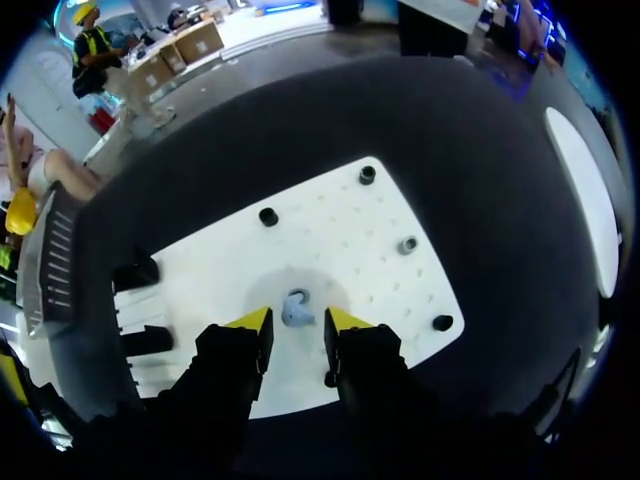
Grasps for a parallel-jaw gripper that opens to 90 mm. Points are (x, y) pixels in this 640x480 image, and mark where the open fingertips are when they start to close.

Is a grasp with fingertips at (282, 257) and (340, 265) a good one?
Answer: No

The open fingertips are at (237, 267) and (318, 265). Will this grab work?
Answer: No

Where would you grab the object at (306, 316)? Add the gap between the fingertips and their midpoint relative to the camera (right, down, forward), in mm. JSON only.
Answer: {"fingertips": [[274, 306], [335, 309]], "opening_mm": 38, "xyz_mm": [-2, 46, 124]}

